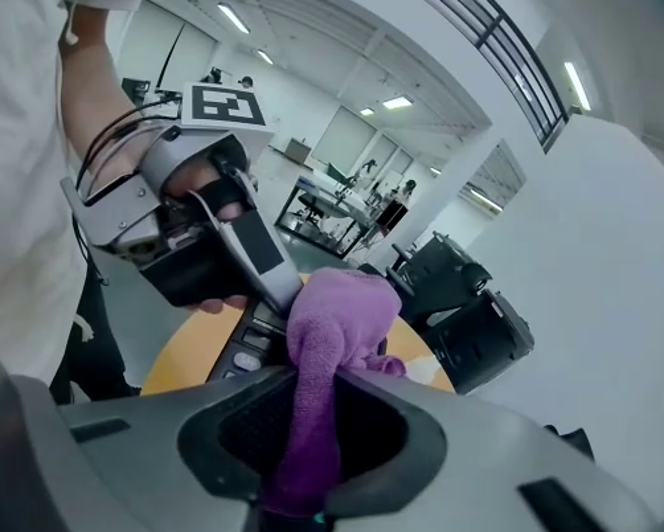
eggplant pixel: eggplant not found
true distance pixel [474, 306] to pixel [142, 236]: 181.1cm
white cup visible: no
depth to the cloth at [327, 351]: 9.7cm
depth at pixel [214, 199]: 11.0cm
